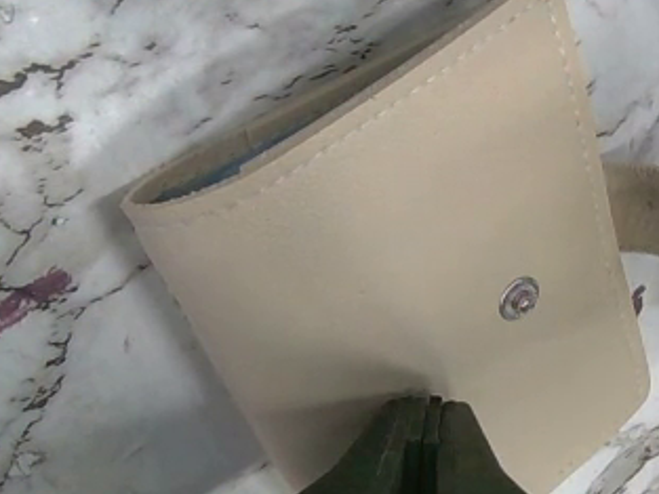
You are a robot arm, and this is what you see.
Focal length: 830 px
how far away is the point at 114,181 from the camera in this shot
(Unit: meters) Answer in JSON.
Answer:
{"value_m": 0.124}
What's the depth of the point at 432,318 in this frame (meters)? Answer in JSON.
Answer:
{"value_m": 0.137}
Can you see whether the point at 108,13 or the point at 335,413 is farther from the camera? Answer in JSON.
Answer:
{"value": "point at 335,413"}
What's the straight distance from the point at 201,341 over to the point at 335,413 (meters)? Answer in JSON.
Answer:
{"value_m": 0.025}
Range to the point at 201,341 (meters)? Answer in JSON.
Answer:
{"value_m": 0.131}
